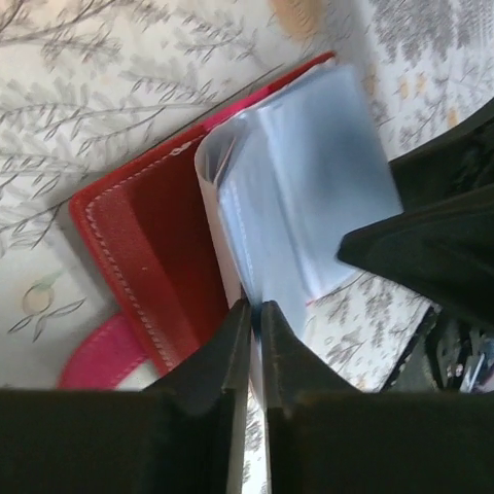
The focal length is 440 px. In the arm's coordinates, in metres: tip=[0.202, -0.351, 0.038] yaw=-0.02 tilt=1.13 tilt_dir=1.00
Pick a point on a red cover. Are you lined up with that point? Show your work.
Red cover: pixel (138, 215)
Where the gripper would land if lowered straight down: (201, 300)
Error right in the image ≈ -0.028 m
Error up in the image ≈ 0.030 m
Image right, in the arm's axes = (cos(yaw), sin(yaw)) = (cos(-0.02), sin(-0.02)) = (1.000, -0.020)
Image up, in the arm's axes = (-sin(yaw), cos(yaw)) = (0.020, 1.000)
Move = error right × image right + error up × image up = -0.028 × (1.000, -0.020) + 0.030 × (0.020, 1.000) = (-0.027, 0.031) m
Target = tip + move = (0.202, -0.351) + (-0.027, 0.031) = (0.175, -0.320) m
Length of the move = √((-0.027)² + 0.031²) = 0.041 m
Lined up (within 0.02 m)? 0.041 ≥ 0.02, so no
